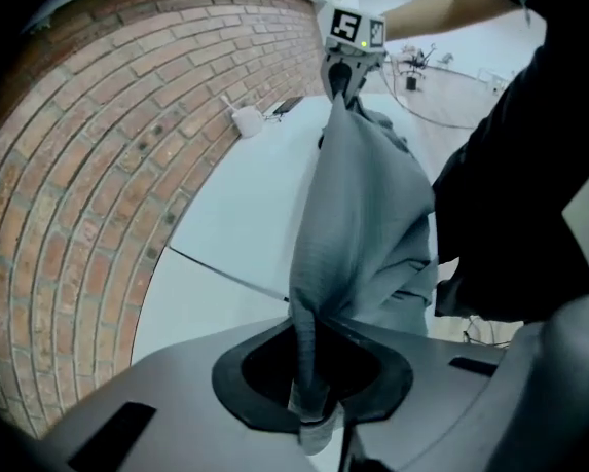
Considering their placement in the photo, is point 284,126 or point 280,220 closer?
point 280,220

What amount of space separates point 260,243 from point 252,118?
0.468 meters

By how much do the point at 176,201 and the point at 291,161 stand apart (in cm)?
34.3

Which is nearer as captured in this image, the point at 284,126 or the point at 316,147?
the point at 316,147

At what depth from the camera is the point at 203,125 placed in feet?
1.302

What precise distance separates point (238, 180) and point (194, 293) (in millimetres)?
299

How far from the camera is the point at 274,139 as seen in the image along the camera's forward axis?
17.84 inches

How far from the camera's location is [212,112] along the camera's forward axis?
407 mm

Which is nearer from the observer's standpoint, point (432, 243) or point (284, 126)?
point (432, 243)

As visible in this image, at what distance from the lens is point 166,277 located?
326 mm

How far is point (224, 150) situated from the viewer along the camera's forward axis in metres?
0.495

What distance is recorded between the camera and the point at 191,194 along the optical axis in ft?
1.401

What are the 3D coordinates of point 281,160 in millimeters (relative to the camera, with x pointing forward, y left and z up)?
(385, 36, 197)

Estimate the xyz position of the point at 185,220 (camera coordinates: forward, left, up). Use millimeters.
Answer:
(399, 314, 46)

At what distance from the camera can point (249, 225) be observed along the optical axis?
1.029 ft

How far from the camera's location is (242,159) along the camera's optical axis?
1.475ft

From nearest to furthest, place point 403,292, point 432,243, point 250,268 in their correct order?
point 403,292
point 432,243
point 250,268

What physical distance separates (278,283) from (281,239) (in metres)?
0.079

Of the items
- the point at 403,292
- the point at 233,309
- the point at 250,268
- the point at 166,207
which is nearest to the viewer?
the point at 403,292

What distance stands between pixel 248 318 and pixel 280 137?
0.502 metres

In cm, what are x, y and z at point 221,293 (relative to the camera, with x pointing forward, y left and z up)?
(25.6, 13.3, -10.3)

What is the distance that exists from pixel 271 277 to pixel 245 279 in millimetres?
52

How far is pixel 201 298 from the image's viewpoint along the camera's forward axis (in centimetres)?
26.5
